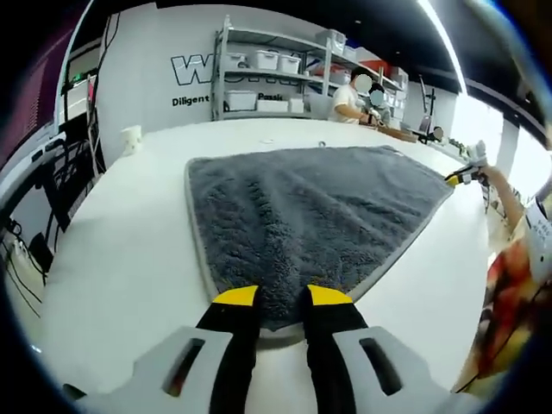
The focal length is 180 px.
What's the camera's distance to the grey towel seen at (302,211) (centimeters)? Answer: Roughly 20.7cm.
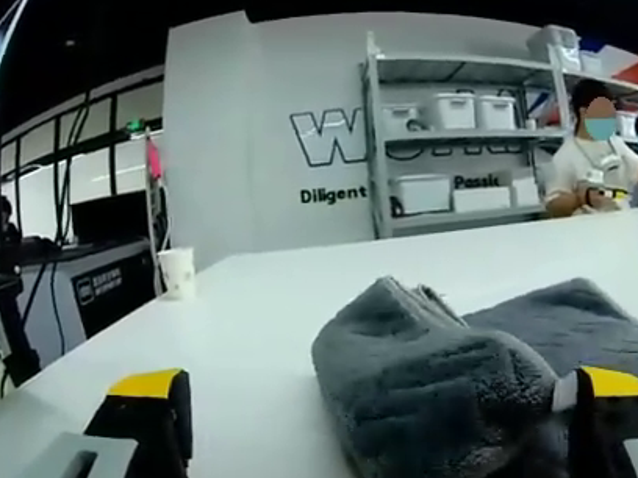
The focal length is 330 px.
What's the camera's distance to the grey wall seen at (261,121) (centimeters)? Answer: Roughly 259.8cm.
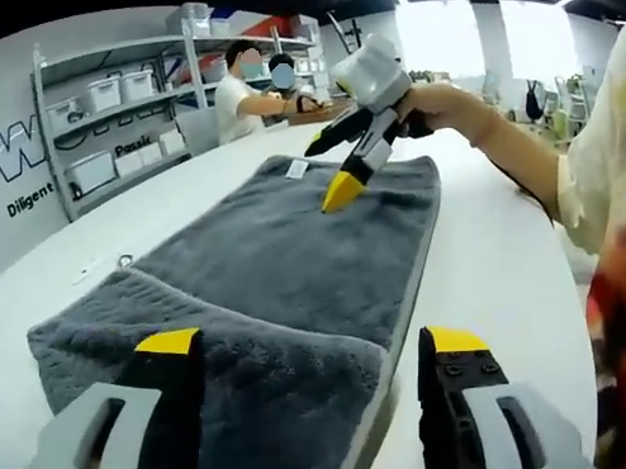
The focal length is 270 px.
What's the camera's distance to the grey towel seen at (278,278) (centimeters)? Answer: Roughly 23.1cm.
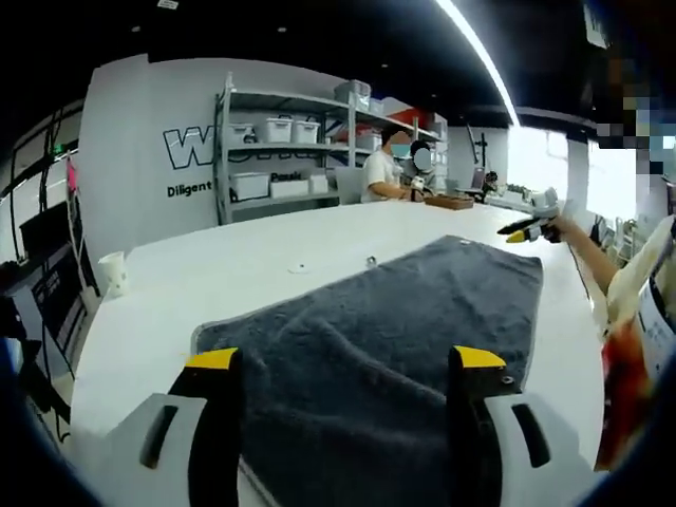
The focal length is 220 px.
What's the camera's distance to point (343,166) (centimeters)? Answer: Roughly 323.2cm.
